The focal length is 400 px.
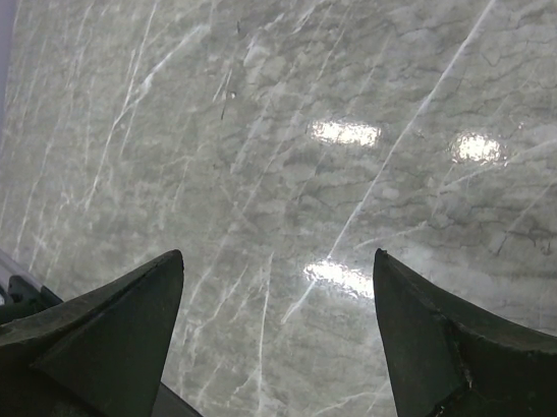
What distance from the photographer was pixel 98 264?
0.433 metres

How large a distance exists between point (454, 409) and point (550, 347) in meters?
0.022

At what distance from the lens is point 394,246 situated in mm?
226

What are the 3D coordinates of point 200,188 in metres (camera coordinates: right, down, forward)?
(-0.065, -0.016, 0.332)

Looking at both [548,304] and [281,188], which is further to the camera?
[281,188]

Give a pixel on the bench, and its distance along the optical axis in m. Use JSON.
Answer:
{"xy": [313, 92], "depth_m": 0.265}

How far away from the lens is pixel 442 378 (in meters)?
0.078

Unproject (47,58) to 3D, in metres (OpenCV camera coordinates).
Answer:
(-0.307, -0.200, 0.537)

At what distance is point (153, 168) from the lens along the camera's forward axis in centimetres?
37.5

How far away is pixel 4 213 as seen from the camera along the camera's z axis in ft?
2.020

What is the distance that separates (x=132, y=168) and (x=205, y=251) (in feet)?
0.434

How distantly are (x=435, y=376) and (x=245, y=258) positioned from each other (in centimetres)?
22.2

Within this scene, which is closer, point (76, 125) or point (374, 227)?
point (374, 227)

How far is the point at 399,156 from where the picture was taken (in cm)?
22.6

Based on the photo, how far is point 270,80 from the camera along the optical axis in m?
0.289

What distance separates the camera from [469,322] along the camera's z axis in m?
0.079

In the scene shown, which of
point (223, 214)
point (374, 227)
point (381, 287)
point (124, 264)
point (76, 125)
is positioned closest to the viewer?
point (381, 287)

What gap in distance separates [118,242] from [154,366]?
1.032 ft
